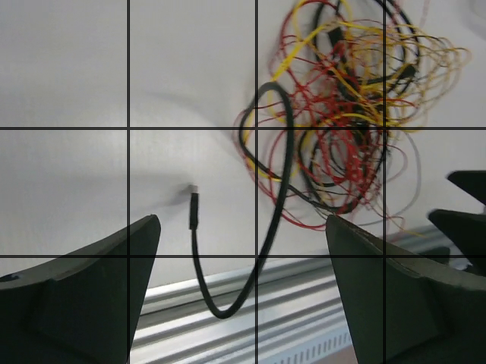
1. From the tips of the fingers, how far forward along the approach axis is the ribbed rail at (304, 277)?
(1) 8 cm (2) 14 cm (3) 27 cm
1
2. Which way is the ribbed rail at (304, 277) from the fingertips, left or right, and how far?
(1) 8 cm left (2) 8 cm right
2
